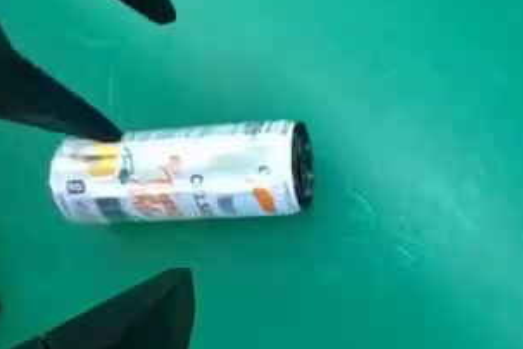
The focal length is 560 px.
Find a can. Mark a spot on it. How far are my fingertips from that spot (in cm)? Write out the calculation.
Where the fingertips would meet: at (375, 293), depth ≈ 10.9 cm
Can: at (185, 168), depth ≈ 31.3 cm
Forward = object depth - fingertip depth = 31.3 - 10.9 = 20.4 cm
Right of the fingertips ≈ -8.7 cm
Down from the fingertips ≈ -3.5 cm
Straight-line distance = √(forward² + right² + down²) = √(20.4² + (-8.7)² + (-3.5)²) = 22.5 cm
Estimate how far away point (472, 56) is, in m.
0.357
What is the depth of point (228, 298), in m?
0.353
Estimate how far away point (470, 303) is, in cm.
32.3
